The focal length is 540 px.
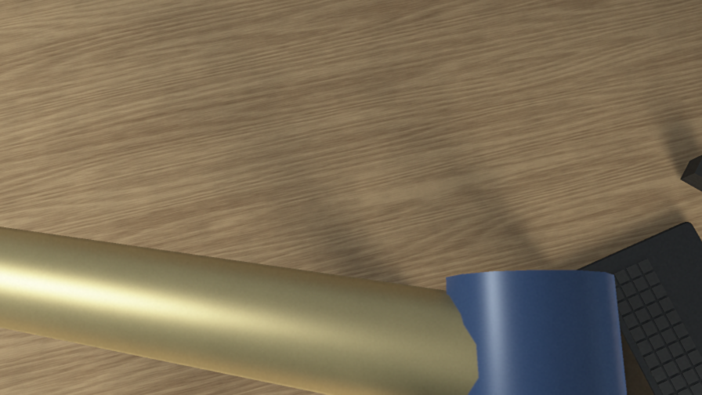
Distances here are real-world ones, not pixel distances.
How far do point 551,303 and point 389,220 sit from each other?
1.901ft

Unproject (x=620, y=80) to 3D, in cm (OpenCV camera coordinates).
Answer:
(41.5, -18.1, 83.6)

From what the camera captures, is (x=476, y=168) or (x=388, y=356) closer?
(x=388, y=356)

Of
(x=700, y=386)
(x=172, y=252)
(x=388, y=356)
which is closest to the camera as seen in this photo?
(x=388, y=356)

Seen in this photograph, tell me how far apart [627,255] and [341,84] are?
1.580ft

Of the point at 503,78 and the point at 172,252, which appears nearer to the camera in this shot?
the point at 172,252

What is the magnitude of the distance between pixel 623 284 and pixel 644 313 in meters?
0.046

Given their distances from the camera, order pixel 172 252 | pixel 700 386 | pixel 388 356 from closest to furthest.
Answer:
pixel 388 356 < pixel 172 252 < pixel 700 386

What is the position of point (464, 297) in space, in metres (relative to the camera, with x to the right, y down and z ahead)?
(0.046, 0.041, 0.221)

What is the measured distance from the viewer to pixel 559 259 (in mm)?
771

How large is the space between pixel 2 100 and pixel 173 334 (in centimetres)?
75.5

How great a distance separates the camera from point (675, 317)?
2.433 ft

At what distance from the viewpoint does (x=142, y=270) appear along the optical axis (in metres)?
0.260

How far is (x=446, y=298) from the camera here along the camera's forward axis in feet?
0.761

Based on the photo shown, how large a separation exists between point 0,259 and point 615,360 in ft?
0.956

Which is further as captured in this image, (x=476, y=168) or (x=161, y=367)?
(x=476, y=168)

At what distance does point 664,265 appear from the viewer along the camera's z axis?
759 millimetres

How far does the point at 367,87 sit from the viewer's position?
83.0cm

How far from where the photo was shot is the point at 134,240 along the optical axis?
2.534 feet

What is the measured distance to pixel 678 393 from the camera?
71.9cm

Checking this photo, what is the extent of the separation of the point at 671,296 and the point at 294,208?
540mm

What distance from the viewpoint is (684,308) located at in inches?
29.35

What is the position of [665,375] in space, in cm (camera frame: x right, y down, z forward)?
(42.0, 23.8, 72.4)
